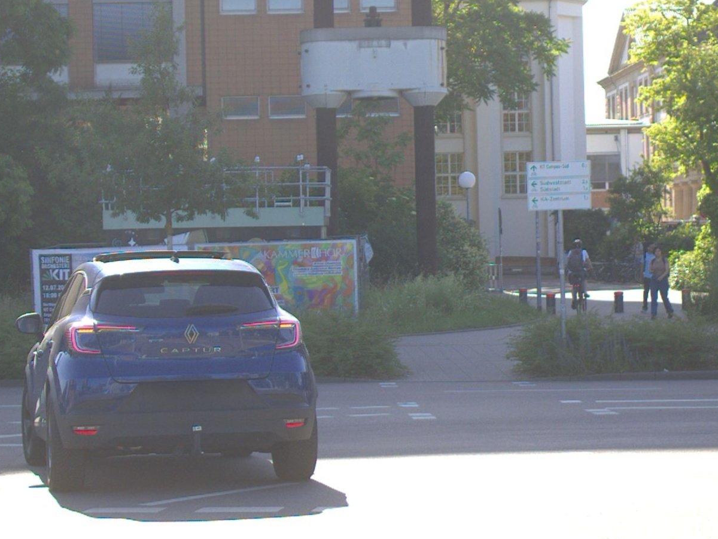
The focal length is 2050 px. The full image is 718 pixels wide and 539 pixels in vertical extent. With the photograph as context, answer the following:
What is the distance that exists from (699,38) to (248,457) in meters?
59.1

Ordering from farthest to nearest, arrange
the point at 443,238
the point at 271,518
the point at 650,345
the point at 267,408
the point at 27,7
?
1. the point at 443,238
2. the point at 27,7
3. the point at 650,345
4. the point at 267,408
5. the point at 271,518

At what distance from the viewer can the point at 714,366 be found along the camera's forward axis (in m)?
31.6

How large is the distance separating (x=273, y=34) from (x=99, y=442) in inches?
2332

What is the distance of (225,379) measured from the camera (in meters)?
13.0

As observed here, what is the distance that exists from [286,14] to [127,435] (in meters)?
59.2

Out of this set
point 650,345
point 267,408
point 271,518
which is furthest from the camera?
point 650,345

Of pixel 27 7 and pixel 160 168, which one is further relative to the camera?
pixel 27 7

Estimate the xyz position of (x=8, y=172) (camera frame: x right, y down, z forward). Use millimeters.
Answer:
(-7795, -2147, 45529)

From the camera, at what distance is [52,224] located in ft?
168

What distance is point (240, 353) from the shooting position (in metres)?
13.0

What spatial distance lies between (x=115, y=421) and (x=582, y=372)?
1941 cm

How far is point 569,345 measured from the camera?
32.0 m

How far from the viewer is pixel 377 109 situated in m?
59.1

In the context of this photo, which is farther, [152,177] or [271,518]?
[152,177]

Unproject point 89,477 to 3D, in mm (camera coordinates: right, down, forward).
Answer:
(-1728, 1322, 13142)

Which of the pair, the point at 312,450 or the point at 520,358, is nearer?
the point at 312,450

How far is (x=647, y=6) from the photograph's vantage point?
230ft

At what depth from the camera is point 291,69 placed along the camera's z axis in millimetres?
71288

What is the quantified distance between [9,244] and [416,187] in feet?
46.1

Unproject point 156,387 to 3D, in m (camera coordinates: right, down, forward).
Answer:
(-1.27, 0.74, 12.92)

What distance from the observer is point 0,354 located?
33.6m

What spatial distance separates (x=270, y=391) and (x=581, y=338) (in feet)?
63.4
